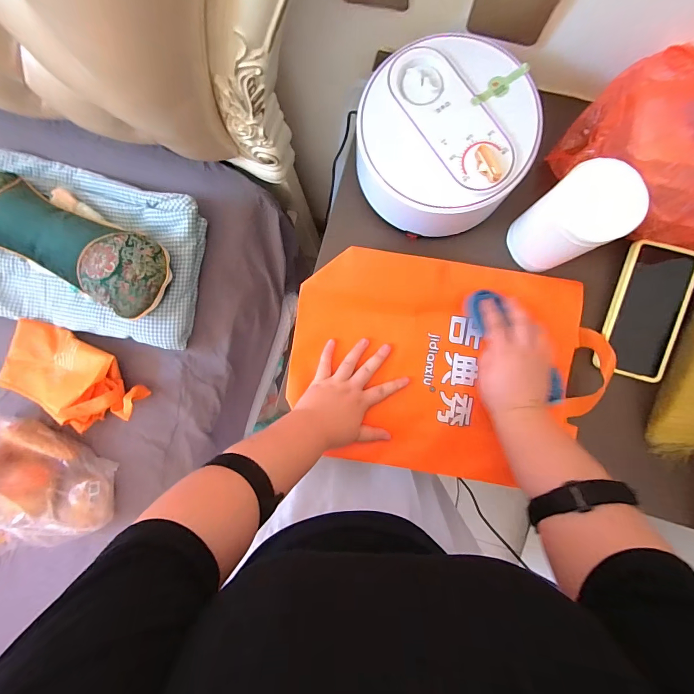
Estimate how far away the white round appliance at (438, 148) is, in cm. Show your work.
Opposite edges: (446, 33), (446, 237)
True span ≈ 24.5 cm
Span in pixels = 237 - 33 = 204 px
Focal length ≈ 340 px
Depth = focal length * true span / span in pixels = 340 * 24.5 / 204 = 40.8 cm
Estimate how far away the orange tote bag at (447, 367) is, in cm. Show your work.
Opposite edges: (292, 338), (606, 390)
True span ≈ 41.7 cm
Span in pixels = sqrt((606 - 292)^2 + (390 - 338)^2) = 318 px
Depth = focal length * true span / span in pixels = 340 * 41.7 / 318 = 44.6 cm
